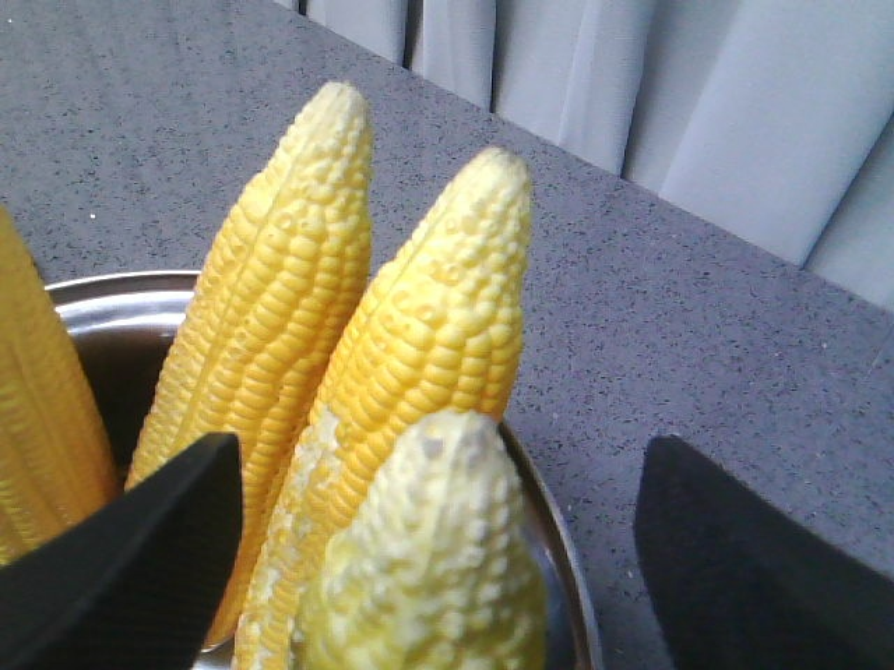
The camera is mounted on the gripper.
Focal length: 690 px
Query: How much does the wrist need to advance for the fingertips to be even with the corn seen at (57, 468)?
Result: 6.6 cm
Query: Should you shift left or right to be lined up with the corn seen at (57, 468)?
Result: left
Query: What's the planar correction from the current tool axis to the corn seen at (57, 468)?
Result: left by 10.8 cm, then down by 3.9 cm
